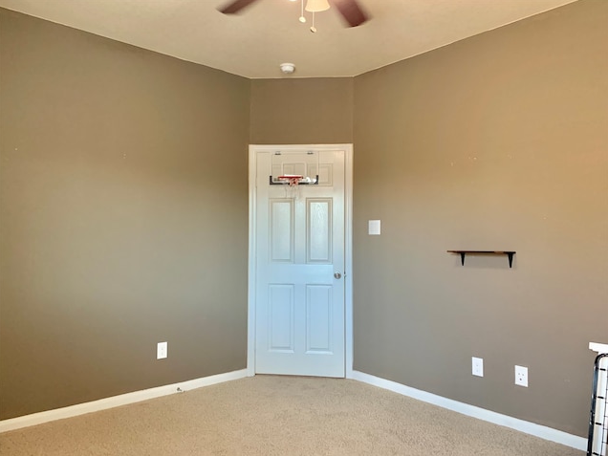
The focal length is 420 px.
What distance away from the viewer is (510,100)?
275 centimetres

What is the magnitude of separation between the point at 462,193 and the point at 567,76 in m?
0.93

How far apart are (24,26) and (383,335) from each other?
336 cm

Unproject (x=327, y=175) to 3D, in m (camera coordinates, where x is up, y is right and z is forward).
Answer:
(0.46, 0.21, 3.71)

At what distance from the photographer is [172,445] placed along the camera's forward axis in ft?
8.00

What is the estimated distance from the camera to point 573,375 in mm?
2452

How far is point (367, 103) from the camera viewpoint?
3.60 meters

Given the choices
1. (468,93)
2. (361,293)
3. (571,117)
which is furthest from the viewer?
(361,293)

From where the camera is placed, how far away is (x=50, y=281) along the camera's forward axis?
2.77 m

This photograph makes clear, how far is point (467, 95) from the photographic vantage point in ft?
9.74

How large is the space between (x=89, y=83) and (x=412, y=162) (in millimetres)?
2435

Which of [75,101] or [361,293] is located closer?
[75,101]

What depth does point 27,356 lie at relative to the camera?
2.69m

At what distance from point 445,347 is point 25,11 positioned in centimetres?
362

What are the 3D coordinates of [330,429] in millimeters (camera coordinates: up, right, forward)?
(-1268, 165, 2644)

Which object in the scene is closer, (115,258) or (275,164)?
(115,258)

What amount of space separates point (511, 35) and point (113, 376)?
3.59 metres

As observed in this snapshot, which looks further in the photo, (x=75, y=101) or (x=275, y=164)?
(x=275, y=164)

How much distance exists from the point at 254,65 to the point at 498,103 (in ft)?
6.24

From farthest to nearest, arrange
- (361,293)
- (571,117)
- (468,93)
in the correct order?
(361,293)
(468,93)
(571,117)

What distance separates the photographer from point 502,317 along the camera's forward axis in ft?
9.05

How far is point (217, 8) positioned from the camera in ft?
8.43

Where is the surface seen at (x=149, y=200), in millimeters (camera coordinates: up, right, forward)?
(212, -1179, 3208)
